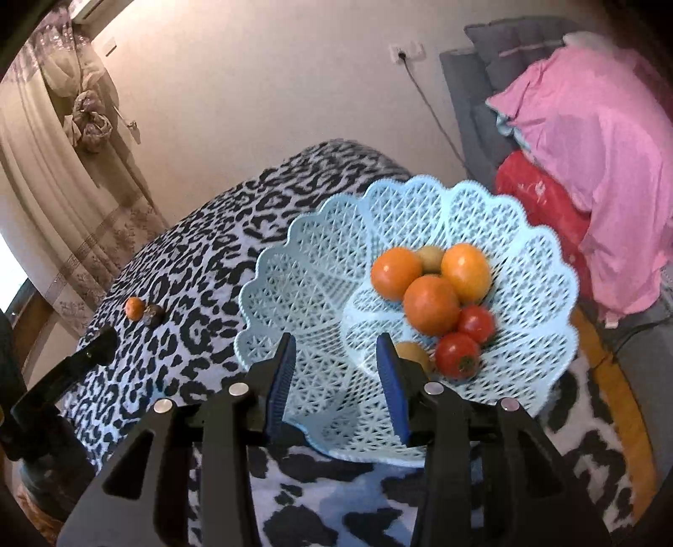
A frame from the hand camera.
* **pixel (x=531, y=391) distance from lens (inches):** 3.3
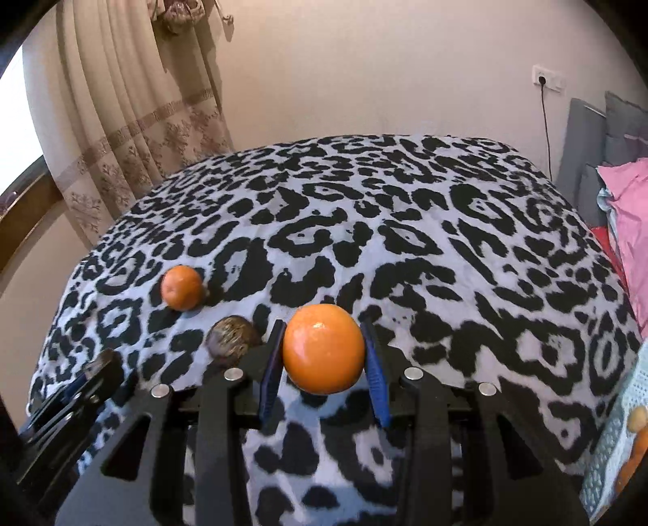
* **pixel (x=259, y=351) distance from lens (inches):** 3.8
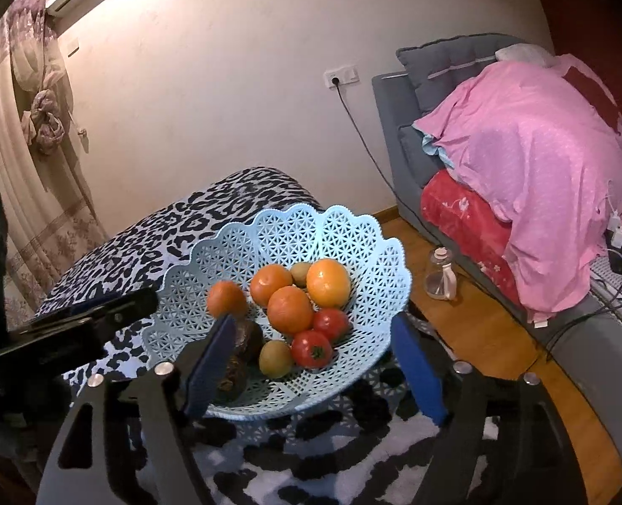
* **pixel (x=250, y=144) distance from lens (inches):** 46.8
